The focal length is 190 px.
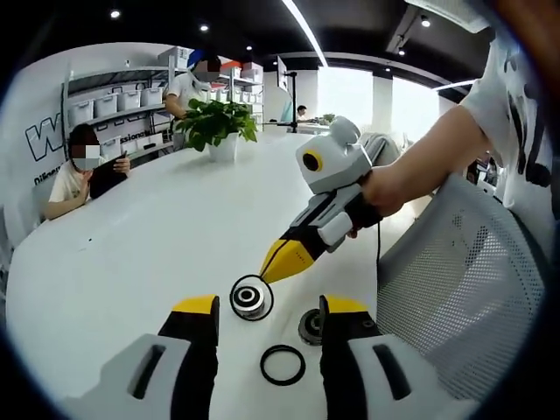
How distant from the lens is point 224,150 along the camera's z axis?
2.530 ft

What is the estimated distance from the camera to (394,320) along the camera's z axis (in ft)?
0.59

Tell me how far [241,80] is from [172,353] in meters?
4.44

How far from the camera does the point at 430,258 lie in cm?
18.0

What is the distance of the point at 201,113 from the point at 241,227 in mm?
626

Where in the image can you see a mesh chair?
(454, 290)

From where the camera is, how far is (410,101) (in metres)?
3.51

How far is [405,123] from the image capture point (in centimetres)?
386.7

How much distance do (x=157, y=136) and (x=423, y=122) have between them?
6.20 metres

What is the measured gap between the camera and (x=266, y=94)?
4.79 metres

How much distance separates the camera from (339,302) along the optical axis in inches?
3.68

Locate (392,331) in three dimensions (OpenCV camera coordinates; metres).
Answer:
(0.150, 0.154, 0.169)

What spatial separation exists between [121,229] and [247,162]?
565mm

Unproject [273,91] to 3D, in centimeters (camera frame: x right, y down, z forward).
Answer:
(-11.7, -365.2, 471.0)

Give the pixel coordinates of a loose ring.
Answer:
[283, 366]

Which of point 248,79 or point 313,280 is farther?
point 248,79

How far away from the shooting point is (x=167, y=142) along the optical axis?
2.19 m

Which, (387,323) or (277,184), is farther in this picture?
(277,184)

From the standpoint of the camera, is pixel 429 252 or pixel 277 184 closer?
pixel 429 252
